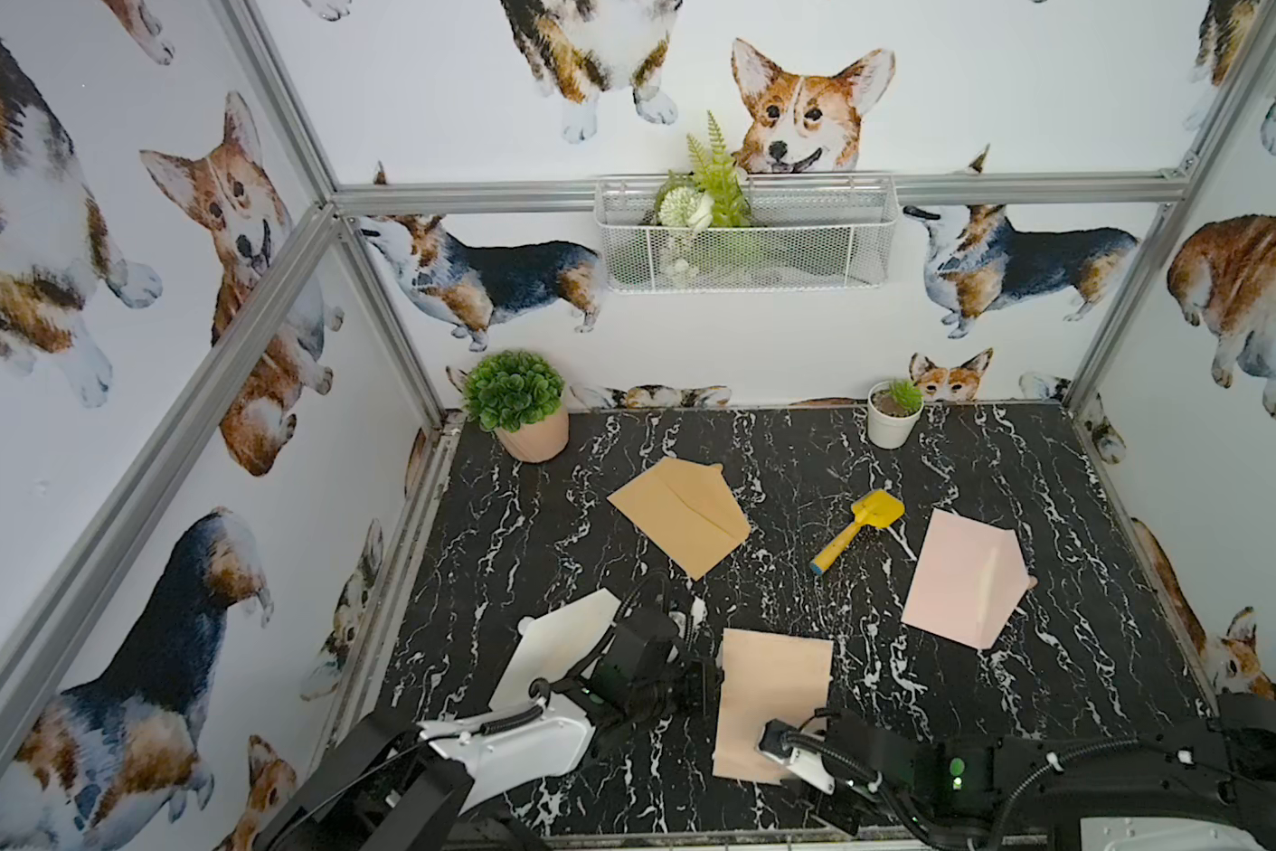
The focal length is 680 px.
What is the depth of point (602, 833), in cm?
79.9
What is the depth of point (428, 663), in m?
0.933
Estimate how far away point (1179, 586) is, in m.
1.026
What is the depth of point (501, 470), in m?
1.158
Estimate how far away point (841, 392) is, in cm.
127.1
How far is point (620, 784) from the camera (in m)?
0.830
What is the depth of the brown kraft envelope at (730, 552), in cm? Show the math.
Actual size ≈ 10.7 cm
Edges: (707, 577), (752, 526)
Apparent size = sqrt((752 - 707)^2 + (577 - 526)^2) = 68 px
Depth = focal length * actual size / apparent size = 680 * 10.7 / 68 = 107.0 cm
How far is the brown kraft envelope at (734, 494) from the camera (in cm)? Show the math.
Actual size ≈ 12.2 cm
Edges: (717, 462), (752, 526)
Apparent size = sqrt((752 - 717)^2 + (526 - 462)^2) = 73 px
Depth = focal length * actual size / apparent size = 680 * 12.2 / 73 = 113.6 cm
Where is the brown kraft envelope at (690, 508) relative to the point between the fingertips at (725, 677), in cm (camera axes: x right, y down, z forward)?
-5.8, -20.9, 20.8
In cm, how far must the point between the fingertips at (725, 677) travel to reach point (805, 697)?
10.9
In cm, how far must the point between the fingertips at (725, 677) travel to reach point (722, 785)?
12.7
